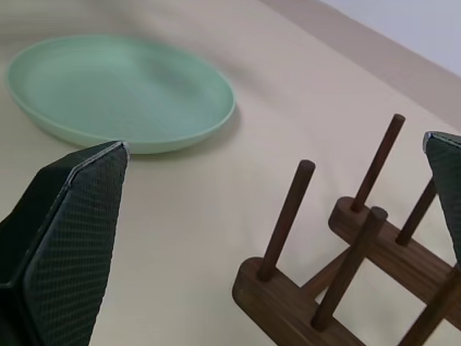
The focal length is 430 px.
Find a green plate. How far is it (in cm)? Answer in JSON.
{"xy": [134, 71], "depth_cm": 42.7}
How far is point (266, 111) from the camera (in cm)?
42.5
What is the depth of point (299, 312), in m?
0.22
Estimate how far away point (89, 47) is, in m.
0.43
